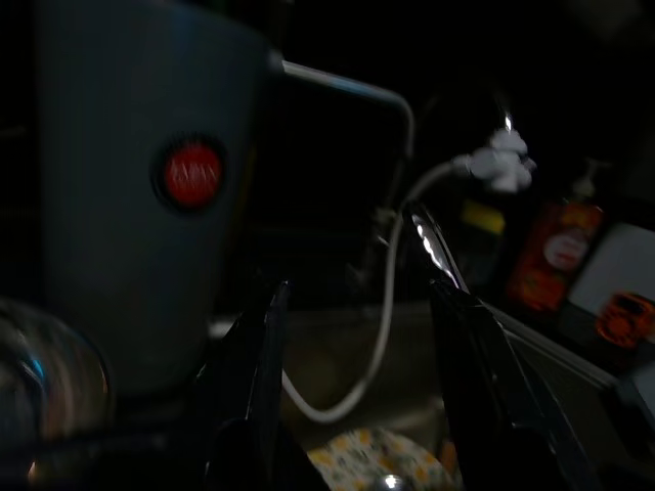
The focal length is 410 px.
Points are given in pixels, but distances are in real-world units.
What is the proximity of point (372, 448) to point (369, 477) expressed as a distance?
40 millimetres

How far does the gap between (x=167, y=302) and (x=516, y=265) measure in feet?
2.09

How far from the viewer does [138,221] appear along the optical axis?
0.22 m

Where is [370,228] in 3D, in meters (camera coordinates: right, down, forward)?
(0.057, -0.029, 0.567)

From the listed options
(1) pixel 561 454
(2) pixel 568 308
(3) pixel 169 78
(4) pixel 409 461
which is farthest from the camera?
(2) pixel 568 308

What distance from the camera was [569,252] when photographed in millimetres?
668

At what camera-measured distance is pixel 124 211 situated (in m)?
0.22

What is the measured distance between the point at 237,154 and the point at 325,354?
1.033 feet

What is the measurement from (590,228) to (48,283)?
0.73 meters

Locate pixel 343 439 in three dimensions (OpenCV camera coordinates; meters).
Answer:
(0.017, 0.245, 0.519)

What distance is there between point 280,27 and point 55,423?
15.66 inches

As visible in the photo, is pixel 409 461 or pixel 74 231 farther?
pixel 409 461

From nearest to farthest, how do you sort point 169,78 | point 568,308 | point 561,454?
point 561,454, point 169,78, point 568,308

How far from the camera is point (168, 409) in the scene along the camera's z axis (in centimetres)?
26.7

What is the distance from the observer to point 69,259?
23.2cm

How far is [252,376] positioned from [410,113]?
26.8cm

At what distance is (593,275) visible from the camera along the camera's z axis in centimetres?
74.1

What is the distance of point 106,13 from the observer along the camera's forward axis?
18.6cm

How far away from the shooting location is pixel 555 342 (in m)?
0.63

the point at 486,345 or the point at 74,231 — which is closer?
the point at 486,345

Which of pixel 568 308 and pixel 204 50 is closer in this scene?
pixel 204 50

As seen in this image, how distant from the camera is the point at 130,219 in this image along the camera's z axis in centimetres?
22.1

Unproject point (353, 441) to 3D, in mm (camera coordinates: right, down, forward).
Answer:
(31, 249, 523)
